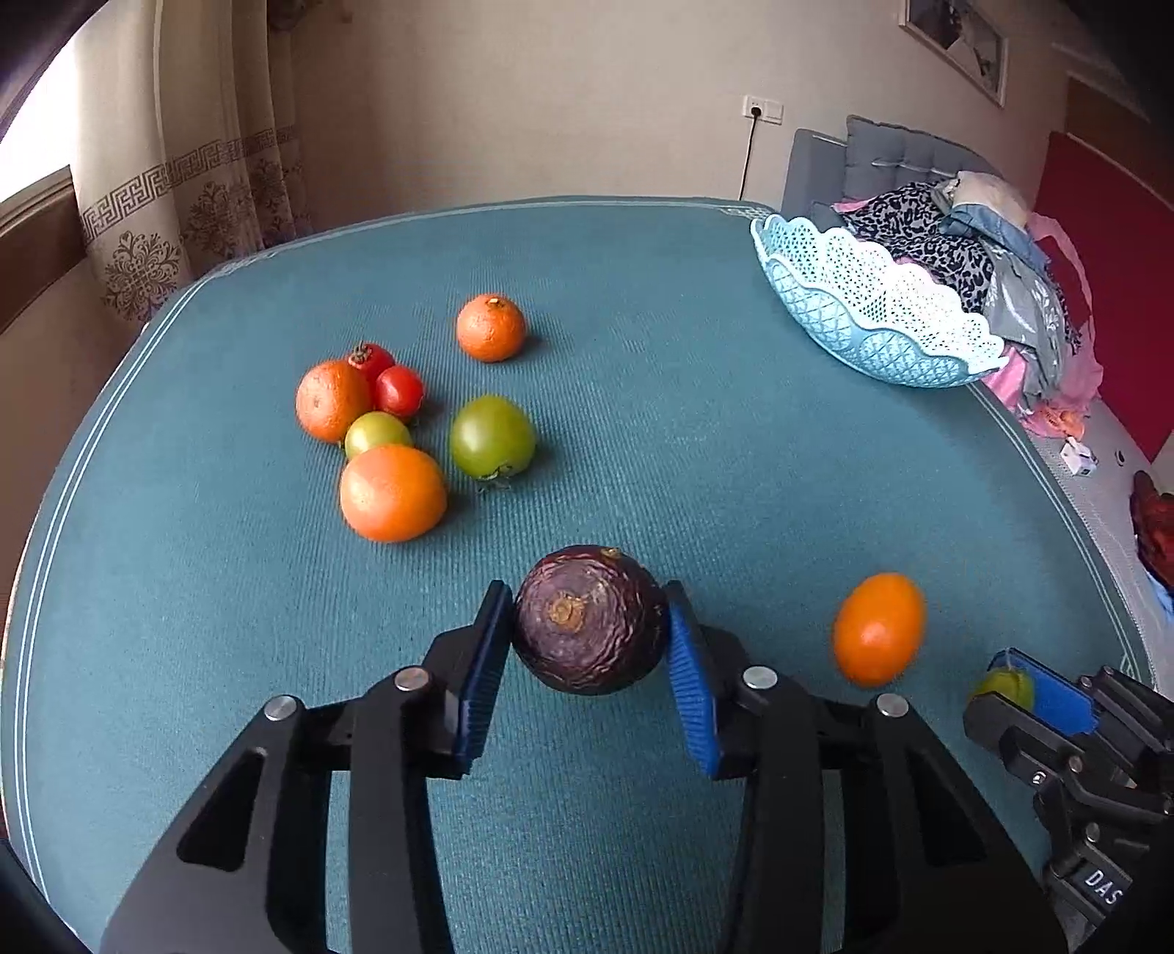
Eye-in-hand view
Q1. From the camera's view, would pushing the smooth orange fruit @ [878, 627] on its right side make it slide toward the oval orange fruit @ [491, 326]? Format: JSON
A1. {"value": "yes"}

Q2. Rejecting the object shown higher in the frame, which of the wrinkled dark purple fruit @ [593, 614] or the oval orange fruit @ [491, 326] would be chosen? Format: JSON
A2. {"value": "the wrinkled dark purple fruit"}

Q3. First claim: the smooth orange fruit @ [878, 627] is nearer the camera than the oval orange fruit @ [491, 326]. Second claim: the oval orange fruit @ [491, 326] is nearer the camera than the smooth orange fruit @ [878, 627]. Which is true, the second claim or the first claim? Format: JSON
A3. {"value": "the first claim"}

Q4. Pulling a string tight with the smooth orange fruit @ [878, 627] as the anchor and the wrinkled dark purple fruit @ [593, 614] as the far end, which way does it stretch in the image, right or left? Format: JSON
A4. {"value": "left"}

